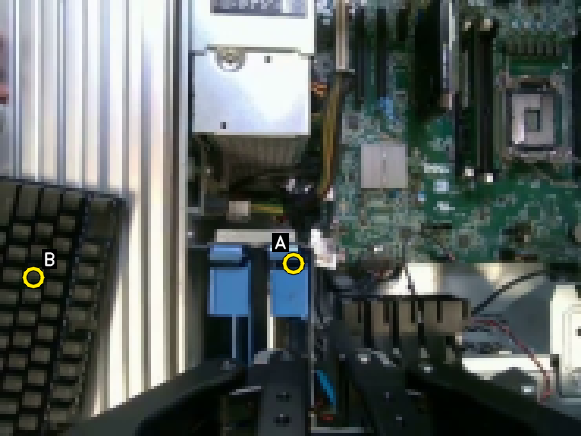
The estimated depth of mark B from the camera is 309 mm.
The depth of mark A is 204 mm.
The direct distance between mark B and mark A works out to 251 mm.
